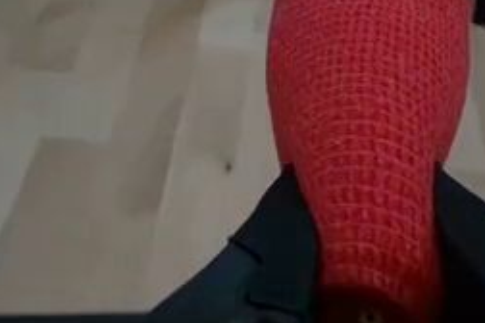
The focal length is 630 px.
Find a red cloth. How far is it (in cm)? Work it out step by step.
Pixel: (370, 20)
Edge pixels: (280, 156), (445, 156)
Size in the image = 445 - 280 = 165 px
Physical size ≈ 2.7 cm
Distance = focal length * physical size / size in the image = 630 * 2.7 / 165 = 10.3 cm
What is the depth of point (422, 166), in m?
0.094
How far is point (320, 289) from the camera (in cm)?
7.6
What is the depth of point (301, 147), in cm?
9.8
